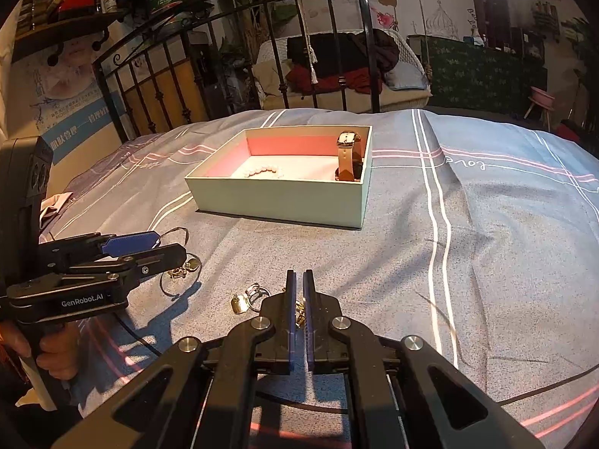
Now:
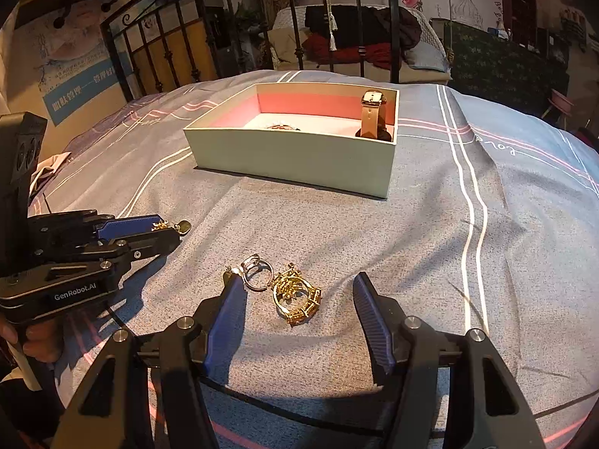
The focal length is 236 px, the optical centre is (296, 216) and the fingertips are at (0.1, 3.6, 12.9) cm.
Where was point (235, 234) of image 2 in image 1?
[237, 268]
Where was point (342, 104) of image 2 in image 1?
[322, 143]
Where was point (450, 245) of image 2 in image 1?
[415, 261]
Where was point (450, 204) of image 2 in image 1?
[416, 226]
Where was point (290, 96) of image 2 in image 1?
[276, 139]
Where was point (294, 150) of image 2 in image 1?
[281, 195]
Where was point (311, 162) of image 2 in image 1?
[295, 203]
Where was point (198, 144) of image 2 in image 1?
[198, 191]
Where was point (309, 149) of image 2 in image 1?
[293, 193]
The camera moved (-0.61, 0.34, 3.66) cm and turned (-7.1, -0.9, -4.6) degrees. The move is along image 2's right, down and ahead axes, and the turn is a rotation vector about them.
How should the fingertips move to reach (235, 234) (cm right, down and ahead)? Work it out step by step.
Match in image 1: (237, 268)
Lens distortion: small
With the camera's turn undone = (237, 268) rotated by (7.1, 0.9, 4.6) degrees = (239, 233)
Shift in x = 239 − 235 = 4 px, too small to triangulate
Depth ≈ 16.2 cm
Right of the camera = (x − centre x) × depth / focal length = (235 − 296) × 16.2 / 236 = -4.2 cm
Down from the camera = (y − centre y) × depth / focal length = (234 − 216) × 16.2 / 236 = 1.2 cm
Offset = (right, down, depth) − fingertips = (-4.2, 1.2, 16.2) − (0.1, 3.6, 12.9) = (-4.3, -2.4, 3.3) cm
Between the fingers? no
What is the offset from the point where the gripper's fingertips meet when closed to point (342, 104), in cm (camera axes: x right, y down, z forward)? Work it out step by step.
Match in image 1: (322, 143)
Lens distortion: small
With the camera's turn undone = (322, 143) rotated by (7.1, 0.9, 4.6) degrees = (334, 112)
Shift in x = 334 − 342 = -8 px, too small to triangulate
Depth ≈ 27.3 cm
Right of the camera ≈ 5.8 cm
Down from the camera ≈ -14.3 cm
Offset = (right, down, depth) − fingertips = (5.8, -14.3, 27.3) − (0.1, 3.6, 12.9) = (5.7, -17.9, 14.4) cm
Between the fingers? no
